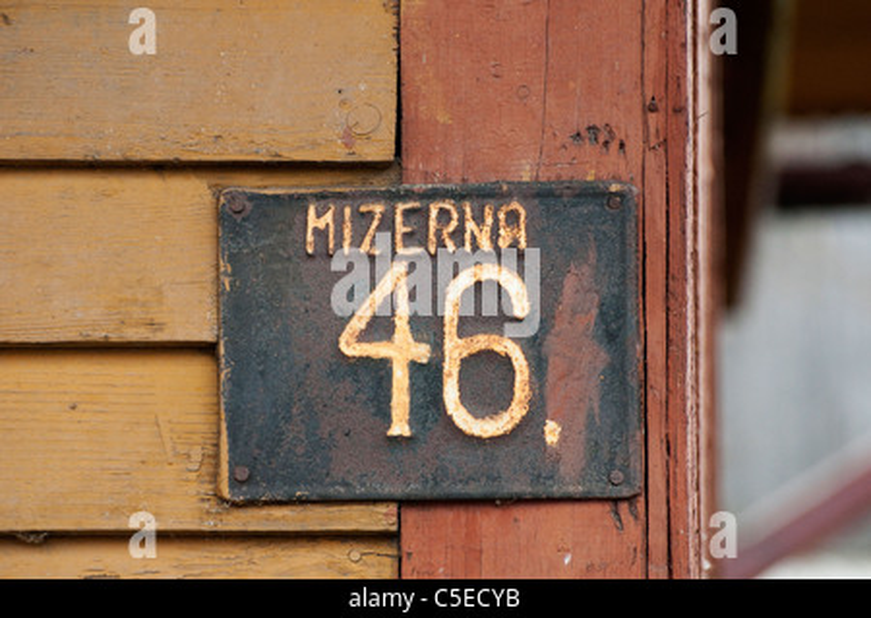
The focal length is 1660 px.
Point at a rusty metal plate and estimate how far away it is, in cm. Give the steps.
Location: (432, 341)
Endpoints: (219, 349), (637, 338)
Size in pixels = sqrt((637 - 219)**2 + (349 - 338)**2) = 418 px
Physical size ~ 26.0 cm
Distance = focal length * physical size / size in pixels = 1660 * 26.0 / 418 = 103.3 cm
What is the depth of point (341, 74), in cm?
104.1
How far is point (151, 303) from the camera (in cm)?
104.1
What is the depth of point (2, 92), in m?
1.046
